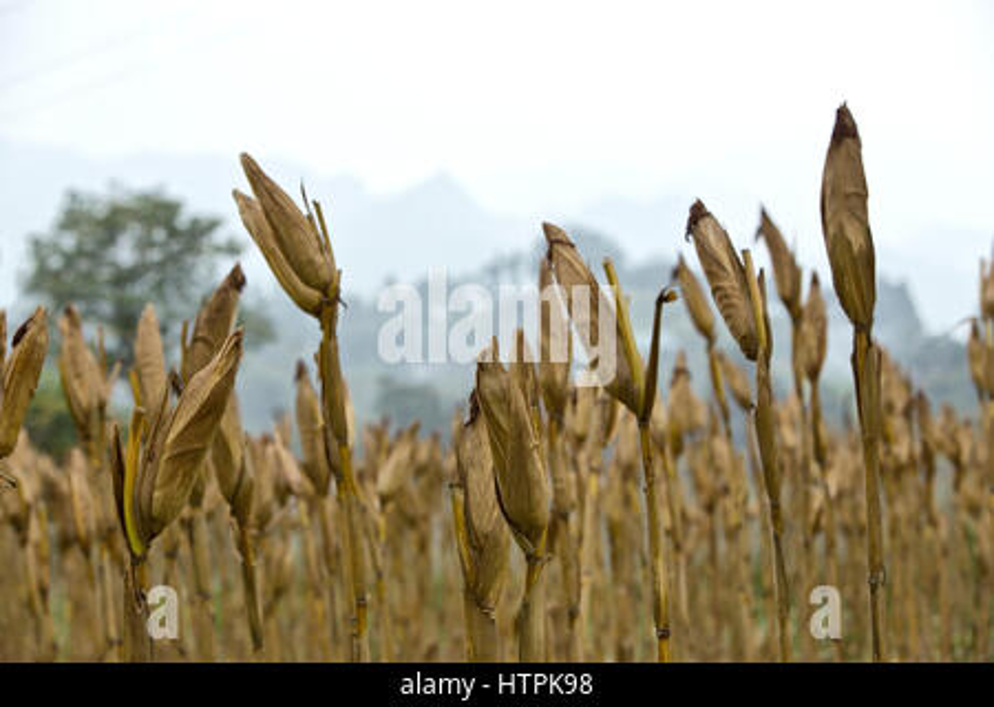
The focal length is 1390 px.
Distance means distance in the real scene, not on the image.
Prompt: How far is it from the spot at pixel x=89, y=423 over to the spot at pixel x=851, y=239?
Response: 1.3 m

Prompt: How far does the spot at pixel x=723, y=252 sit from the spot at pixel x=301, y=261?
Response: 0.5 m

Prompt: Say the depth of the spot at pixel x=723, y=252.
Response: 1.6 m

